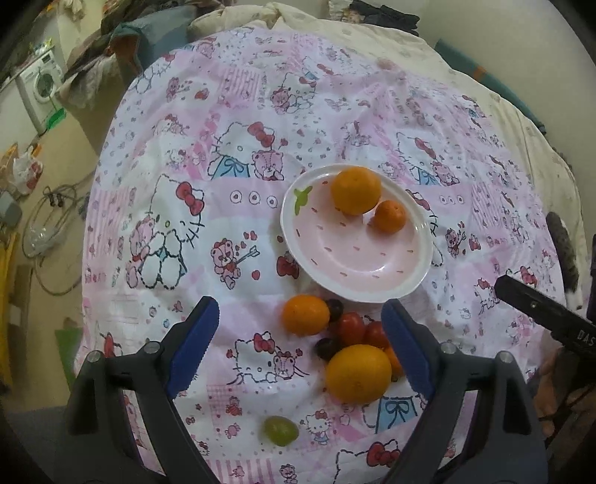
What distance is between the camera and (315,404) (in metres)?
0.18

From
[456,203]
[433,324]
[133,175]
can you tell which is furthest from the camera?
[456,203]

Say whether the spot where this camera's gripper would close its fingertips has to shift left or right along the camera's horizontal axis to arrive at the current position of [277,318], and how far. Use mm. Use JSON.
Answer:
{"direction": "left", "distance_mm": 22}

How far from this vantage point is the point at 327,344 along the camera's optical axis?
0.683 feet

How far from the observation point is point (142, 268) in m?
0.19

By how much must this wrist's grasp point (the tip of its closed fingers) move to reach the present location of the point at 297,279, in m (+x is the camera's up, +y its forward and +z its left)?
(-0.008, 0.113, 0.002)

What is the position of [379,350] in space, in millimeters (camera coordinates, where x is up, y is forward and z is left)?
(-106, 191, -77)

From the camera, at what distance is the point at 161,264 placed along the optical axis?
0.20 m

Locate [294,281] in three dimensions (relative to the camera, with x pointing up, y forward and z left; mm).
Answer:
(-45, 241, 5)

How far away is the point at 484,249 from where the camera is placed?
307mm

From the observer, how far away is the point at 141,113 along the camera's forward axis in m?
0.28

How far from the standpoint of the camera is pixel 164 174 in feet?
0.79

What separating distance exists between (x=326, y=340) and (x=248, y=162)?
24.3cm

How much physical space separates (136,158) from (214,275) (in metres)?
0.23

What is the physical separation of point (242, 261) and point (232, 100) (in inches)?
12.59

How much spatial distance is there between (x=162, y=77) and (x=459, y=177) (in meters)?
0.59

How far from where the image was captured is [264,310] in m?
0.22

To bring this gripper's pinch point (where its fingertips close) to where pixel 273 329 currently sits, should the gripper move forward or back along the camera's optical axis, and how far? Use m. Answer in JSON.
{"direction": "forward", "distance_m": 0.085}

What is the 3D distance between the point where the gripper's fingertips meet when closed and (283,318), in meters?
0.09

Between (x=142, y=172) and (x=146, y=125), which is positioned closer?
(x=142, y=172)

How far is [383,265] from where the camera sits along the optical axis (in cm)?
27.1

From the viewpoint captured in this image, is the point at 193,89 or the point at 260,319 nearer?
the point at 260,319

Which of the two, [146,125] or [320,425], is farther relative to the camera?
[146,125]

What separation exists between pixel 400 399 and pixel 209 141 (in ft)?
1.37

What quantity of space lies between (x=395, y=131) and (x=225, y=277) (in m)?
0.42

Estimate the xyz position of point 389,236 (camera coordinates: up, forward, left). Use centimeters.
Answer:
(0.3, 29.4, -12.2)

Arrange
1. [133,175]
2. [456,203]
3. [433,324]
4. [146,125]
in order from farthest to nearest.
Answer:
[456,203] → [146,125] → [133,175] → [433,324]
